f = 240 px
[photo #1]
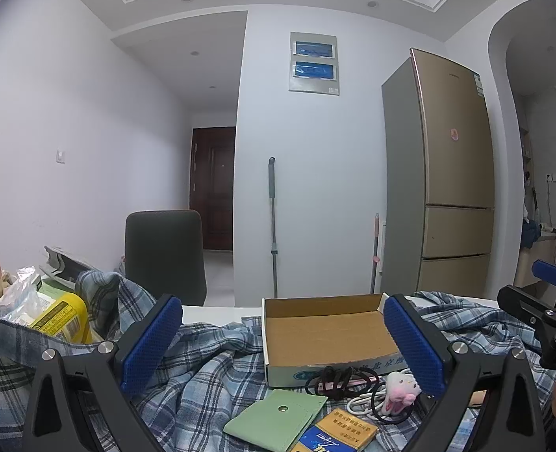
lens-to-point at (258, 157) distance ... 1.416 meters.
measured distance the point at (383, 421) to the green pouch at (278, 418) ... 0.110 meters.
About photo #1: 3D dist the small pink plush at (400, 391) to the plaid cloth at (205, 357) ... 0.235 meters.
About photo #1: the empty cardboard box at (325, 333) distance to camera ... 0.374 meters.
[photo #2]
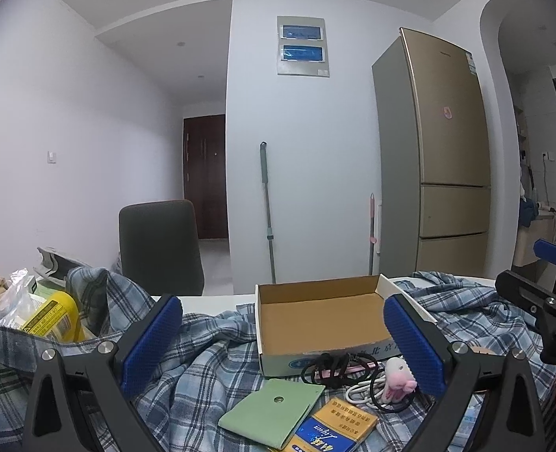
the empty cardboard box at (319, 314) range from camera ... 0.385 meters.
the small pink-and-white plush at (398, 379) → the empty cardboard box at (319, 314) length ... 0.210 meters.
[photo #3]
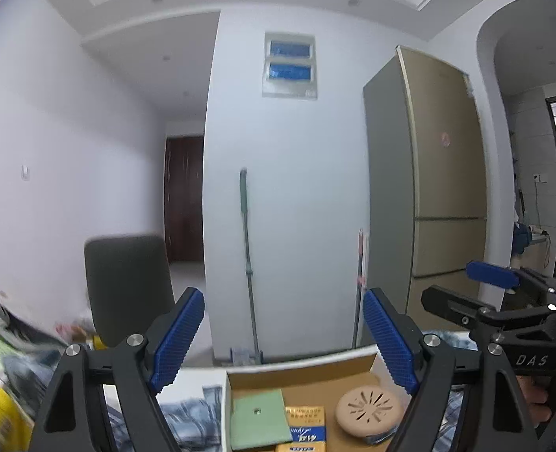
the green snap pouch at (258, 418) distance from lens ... 0.227 meters.
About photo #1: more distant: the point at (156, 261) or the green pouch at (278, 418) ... The point at (156, 261).
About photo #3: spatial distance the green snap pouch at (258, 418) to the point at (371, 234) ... 1.284 meters.
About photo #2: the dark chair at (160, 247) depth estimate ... 0.955 meters.
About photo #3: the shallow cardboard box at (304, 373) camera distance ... 0.308 meters.
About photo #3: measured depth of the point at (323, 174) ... 1.337 meters.
